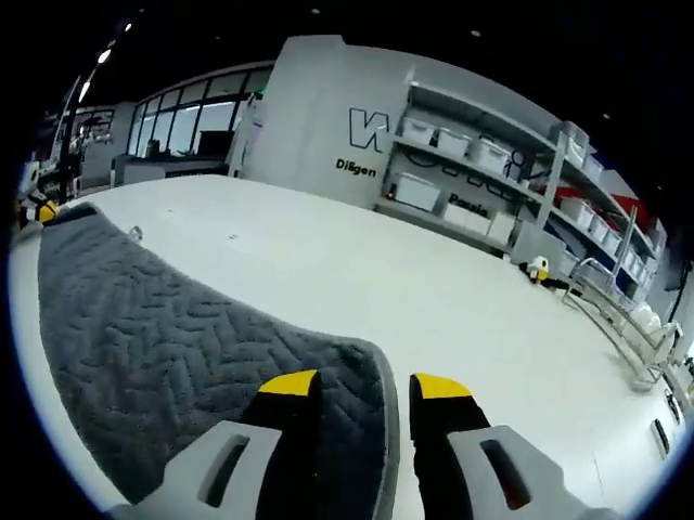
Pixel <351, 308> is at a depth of 0.230 meters.
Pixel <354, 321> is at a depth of 0.210 meters.
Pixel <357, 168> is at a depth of 2.338 meters.
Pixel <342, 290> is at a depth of 0.256 meters.
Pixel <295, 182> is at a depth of 2.442 meters.
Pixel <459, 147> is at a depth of 1.651 meters.
